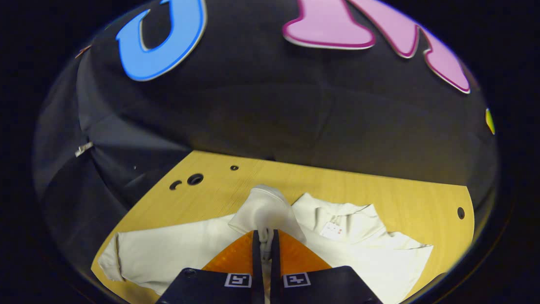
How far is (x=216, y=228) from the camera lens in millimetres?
256

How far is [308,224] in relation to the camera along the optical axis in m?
0.26

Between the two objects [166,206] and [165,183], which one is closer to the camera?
[166,206]

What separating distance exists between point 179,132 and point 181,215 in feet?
0.86

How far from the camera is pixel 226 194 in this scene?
1.117 ft

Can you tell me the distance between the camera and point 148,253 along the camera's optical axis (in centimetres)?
17.7

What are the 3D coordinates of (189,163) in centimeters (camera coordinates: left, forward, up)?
(25.6, 45.1, -4.0)

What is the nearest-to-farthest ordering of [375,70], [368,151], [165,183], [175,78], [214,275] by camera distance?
[214,275] → [375,70] → [175,78] → [368,151] → [165,183]

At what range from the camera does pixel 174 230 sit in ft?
0.80

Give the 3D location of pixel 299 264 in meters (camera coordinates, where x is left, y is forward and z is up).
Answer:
(-0.020, 0.072, -0.078)

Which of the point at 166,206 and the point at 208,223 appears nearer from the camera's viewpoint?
the point at 208,223

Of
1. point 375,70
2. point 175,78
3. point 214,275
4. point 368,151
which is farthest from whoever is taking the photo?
point 368,151

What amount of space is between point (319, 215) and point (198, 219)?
0.818ft

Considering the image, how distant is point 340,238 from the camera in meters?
0.22

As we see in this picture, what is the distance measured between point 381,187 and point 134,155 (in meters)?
0.83

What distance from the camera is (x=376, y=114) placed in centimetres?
21.7

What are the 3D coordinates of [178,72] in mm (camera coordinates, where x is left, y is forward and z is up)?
(169, 224, 176)

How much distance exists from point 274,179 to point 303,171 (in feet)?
0.25

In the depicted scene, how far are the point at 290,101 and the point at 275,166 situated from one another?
21.0 cm

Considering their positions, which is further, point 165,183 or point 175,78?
point 165,183

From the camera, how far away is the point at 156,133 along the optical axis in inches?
15.86

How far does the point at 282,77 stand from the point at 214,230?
1.065 feet

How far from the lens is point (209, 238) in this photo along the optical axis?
23.4cm
